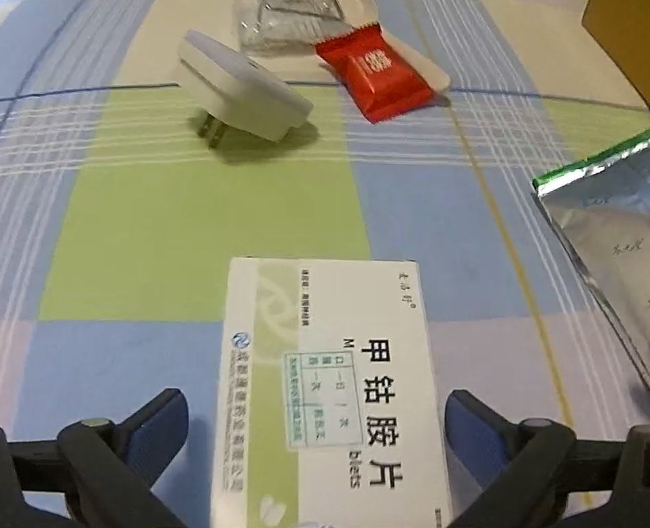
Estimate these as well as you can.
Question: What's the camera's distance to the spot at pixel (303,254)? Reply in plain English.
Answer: Around 22.1 cm.

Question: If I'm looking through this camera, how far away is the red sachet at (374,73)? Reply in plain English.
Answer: 29.0 cm.

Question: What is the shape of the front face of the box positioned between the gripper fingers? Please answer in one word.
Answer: Rectangular

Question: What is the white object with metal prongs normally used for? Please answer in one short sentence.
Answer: It is normally plugged into an electrical socket to draw power.

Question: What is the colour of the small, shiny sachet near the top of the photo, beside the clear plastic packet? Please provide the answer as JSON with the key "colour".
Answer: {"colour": "red"}

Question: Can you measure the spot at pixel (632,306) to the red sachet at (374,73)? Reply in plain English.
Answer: ~19.5 cm

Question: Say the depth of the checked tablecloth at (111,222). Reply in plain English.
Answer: Close to 22.4 cm.

